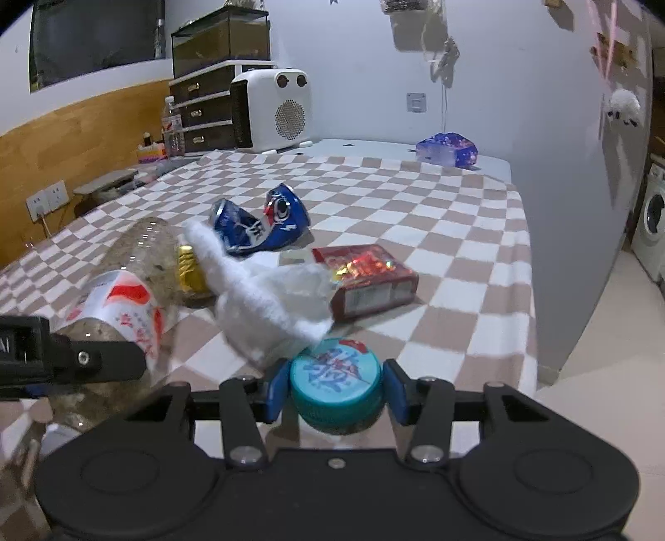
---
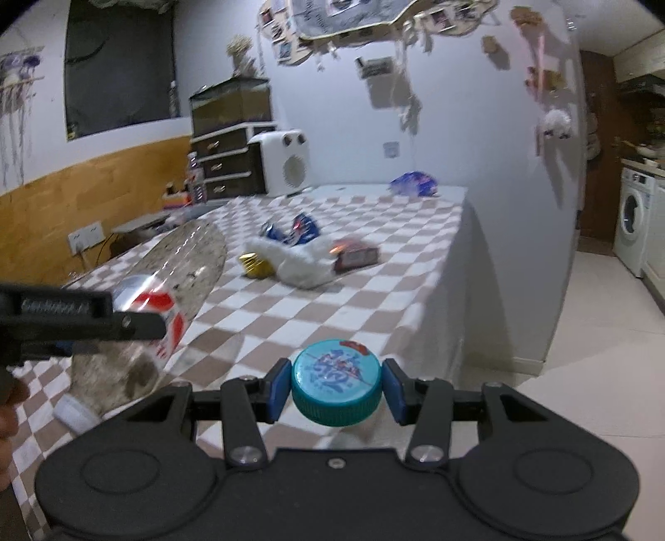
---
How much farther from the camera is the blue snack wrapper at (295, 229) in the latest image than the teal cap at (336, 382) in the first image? 36.7cm
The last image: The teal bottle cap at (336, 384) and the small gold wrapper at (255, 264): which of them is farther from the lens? the small gold wrapper
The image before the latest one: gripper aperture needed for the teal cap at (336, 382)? 3.8cm
